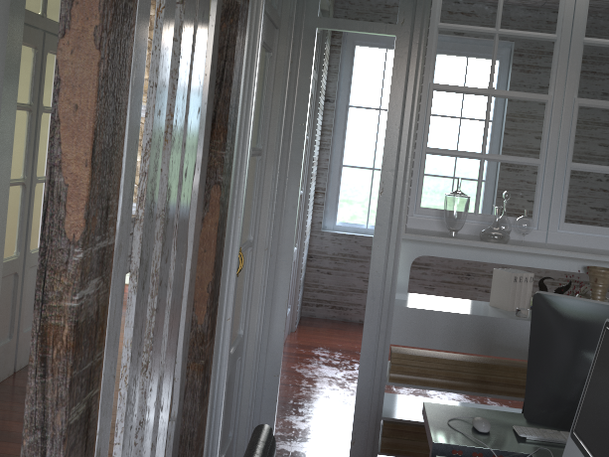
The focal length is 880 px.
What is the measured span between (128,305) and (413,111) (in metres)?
2.51

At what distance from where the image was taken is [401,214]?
164 inches

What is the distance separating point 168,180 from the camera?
2070 millimetres

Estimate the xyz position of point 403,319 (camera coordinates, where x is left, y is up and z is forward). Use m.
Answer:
(-0.48, -0.43, 4.23)

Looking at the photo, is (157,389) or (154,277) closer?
(154,277)

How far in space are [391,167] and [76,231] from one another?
294 cm

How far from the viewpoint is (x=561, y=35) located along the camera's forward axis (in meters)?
4.38

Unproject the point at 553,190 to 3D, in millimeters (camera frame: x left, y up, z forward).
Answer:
(-1268, 195, 4448)

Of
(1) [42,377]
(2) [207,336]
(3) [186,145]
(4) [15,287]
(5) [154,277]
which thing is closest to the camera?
(1) [42,377]

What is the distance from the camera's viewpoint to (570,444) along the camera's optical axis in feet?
7.58

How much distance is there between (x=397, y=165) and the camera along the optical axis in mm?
4150

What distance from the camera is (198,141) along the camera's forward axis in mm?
2464

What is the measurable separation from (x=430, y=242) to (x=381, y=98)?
383 centimetres

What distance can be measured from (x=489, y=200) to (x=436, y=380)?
37.9 inches

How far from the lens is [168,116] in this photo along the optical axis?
203 centimetres

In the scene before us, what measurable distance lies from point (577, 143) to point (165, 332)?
9.42 feet

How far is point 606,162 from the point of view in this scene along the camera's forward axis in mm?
4444

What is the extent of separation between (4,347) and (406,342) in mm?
2452

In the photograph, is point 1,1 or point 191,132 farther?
point 191,132

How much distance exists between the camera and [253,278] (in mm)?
4085

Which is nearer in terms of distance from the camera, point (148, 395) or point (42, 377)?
point (42, 377)

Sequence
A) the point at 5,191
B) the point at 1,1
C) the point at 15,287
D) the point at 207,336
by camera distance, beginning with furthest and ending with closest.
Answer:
the point at 15,287
the point at 5,191
the point at 207,336
the point at 1,1

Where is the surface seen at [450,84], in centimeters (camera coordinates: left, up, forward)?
(-74, 73, 444)
